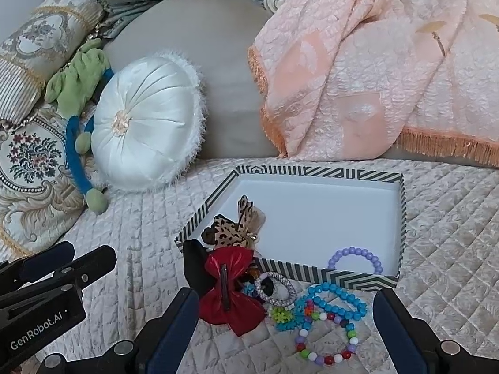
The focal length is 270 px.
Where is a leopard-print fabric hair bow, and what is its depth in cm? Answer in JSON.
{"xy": [224, 233], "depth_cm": 36.2}
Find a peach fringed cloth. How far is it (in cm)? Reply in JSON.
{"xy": [442, 56], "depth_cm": 38.6}
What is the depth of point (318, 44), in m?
0.47
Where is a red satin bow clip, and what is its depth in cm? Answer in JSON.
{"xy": [226, 263], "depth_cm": 32.6}
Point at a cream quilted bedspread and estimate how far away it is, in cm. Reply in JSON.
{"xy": [496, 273], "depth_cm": 28.5}
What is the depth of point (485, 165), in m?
0.47
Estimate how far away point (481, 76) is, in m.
0.38
